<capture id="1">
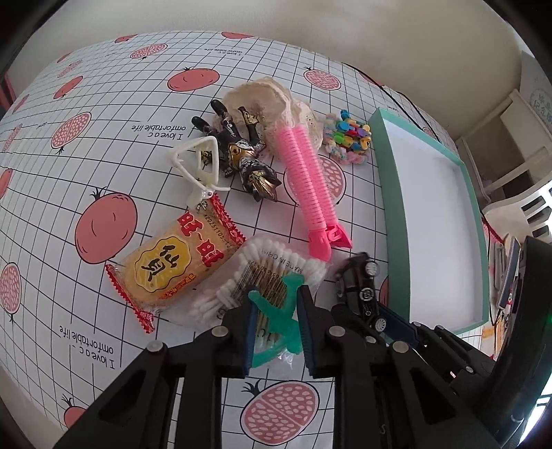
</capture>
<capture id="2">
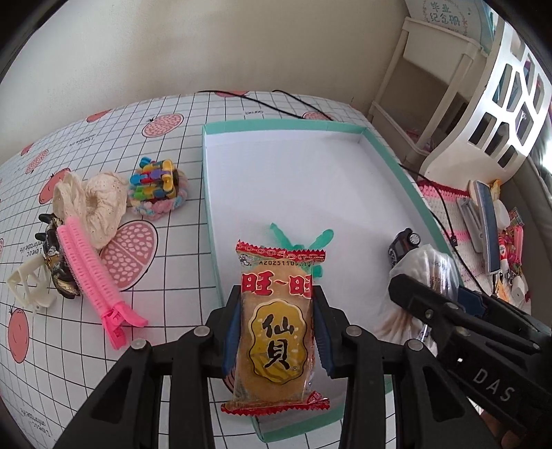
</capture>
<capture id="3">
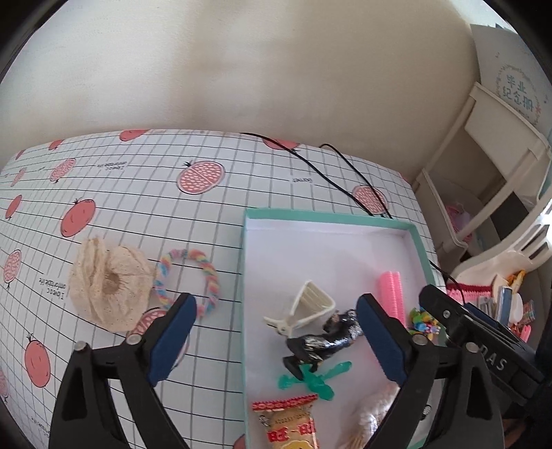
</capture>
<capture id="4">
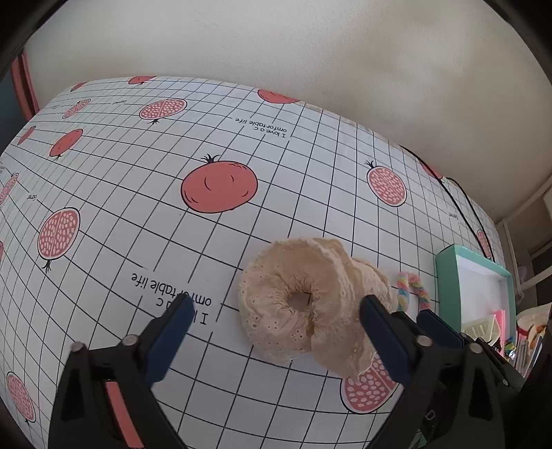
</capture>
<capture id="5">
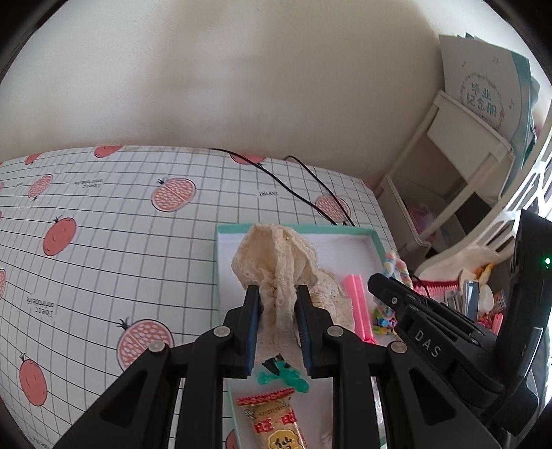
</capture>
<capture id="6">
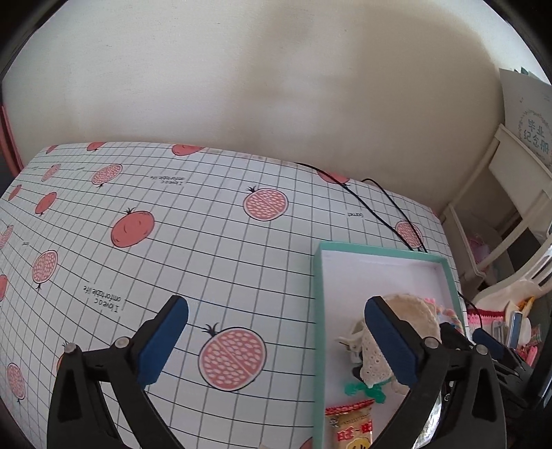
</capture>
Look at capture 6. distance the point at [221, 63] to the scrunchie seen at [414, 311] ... 48.2 cm
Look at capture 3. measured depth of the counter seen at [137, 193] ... 24.1 cm
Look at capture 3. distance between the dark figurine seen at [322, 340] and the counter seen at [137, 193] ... 27.9 cm
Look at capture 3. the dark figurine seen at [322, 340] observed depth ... 14.1 cm
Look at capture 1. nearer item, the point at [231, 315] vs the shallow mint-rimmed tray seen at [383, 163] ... the point at [231, 315]
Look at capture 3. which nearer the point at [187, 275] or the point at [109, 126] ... the point at [187, 275]
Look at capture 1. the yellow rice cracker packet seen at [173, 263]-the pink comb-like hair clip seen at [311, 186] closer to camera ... the yellow rice cracker packet
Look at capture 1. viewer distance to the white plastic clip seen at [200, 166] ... 16.4 cm
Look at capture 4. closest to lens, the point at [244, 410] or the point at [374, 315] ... the point at [374, 315]
